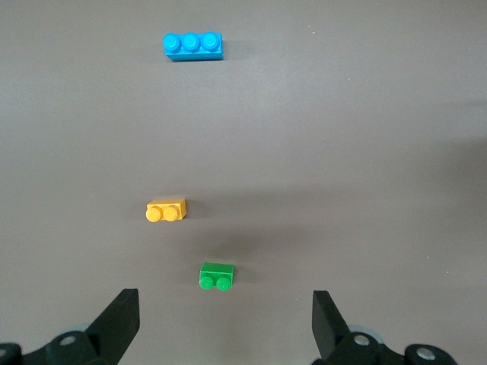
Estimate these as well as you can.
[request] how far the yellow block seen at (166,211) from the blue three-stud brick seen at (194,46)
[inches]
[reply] Straight line: 11.1 inches.
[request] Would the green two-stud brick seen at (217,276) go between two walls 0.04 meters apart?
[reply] no
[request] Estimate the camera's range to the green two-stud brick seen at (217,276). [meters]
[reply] About 0.562 meters from the camera.
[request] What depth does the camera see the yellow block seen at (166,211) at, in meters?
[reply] Maybe 0.522 meters.
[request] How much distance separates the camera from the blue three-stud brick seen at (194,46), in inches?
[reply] Approximately 18.9 inches.
